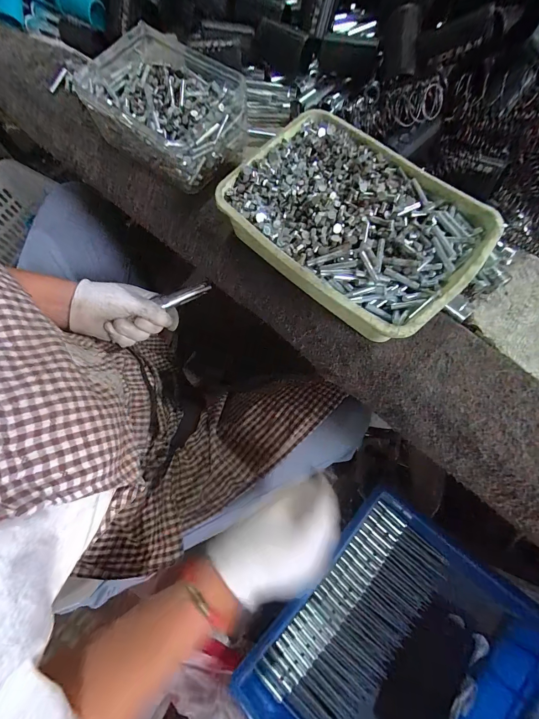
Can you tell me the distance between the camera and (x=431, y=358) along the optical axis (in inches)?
9.93

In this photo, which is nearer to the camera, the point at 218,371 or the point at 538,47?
the point at 538,47

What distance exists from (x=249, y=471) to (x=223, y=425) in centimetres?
6.8

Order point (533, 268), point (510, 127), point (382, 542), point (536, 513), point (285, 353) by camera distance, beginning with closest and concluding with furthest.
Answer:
point (536, 513), point (510, 127), point (533, 268), point (382, 542), point (285, 353)

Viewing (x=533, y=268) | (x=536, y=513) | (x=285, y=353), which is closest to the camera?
(x=536, y=513)

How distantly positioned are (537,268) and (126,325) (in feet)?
1.455

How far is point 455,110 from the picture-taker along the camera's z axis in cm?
27.2

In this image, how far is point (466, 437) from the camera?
238mm

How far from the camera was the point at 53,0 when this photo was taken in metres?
0.424

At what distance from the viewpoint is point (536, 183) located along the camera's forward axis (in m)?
0.279

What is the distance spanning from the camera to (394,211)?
0.793 feet

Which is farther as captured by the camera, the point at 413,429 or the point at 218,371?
the point at 218,371

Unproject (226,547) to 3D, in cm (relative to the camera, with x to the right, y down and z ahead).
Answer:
(-3.9, 16.8, 27.3)

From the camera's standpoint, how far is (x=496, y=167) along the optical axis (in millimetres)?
266

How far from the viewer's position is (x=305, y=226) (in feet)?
0.811

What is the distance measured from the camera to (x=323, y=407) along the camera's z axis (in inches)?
15.29

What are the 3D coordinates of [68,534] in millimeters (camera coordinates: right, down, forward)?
(-131, 114, 199)

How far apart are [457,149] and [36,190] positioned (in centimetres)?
97.1

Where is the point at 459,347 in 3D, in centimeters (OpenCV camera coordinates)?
(15.3, -0.9, 25.3)

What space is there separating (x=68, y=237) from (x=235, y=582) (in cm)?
55.3

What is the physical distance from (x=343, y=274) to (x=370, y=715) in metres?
0.611

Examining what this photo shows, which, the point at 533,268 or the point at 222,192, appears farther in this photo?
the point at 533,268

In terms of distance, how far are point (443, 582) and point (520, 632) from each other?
100mm
